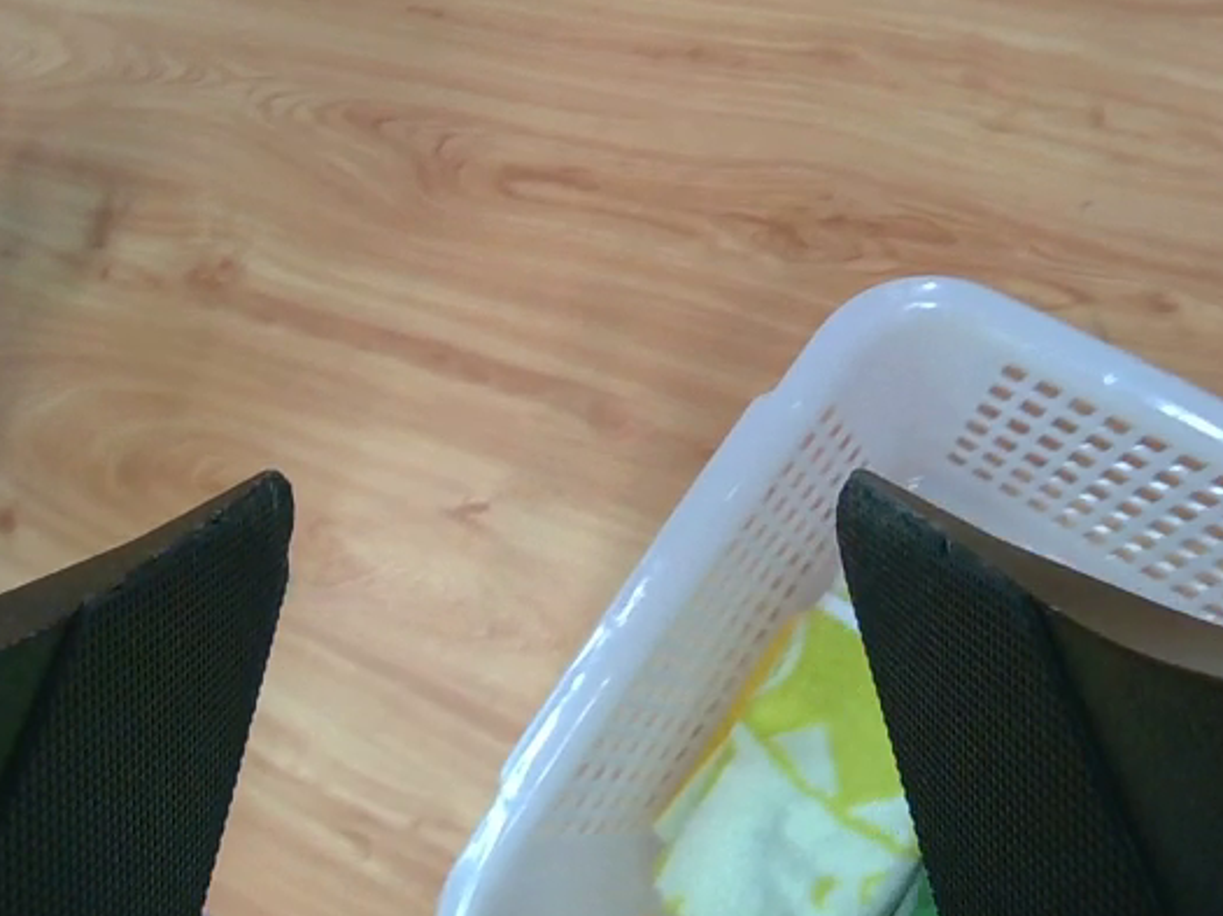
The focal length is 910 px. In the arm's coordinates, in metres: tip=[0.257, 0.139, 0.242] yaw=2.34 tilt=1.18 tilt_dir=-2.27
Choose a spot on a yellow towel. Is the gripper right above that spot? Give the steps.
Yellow towel: at (786, 835)
Going straight down, the gripper lands at: (677, 576)
Offset right in the picture ≈ 0.025 m
Offset up in the picture ≈ -0.077 m
Picture right, in the arm's axes = (cos(yaw), sin(yaw)) = (cos(2.34), sin(2.34)) = (-0.696, 0.718)
Picture up, in the arm's axes = (-sin(yaw), cos(yaw)) = (-0.718, -0.696)
Move = offset right · picture right + offset up · picture up = 0.025 · (-0.696, 0.718) + (-0.077) · (-0.718, -0.696) = (0.038, 0.072) m
New position = tip + move = (0.257, 0.139) + (0.038, 0.072) = (0.295, 0.211) m
Distance to move = √(0.038² + 0.072²) = 0.081 m
Lined up (within 0.02 m)? 0.081 ≥ 0.02, so no
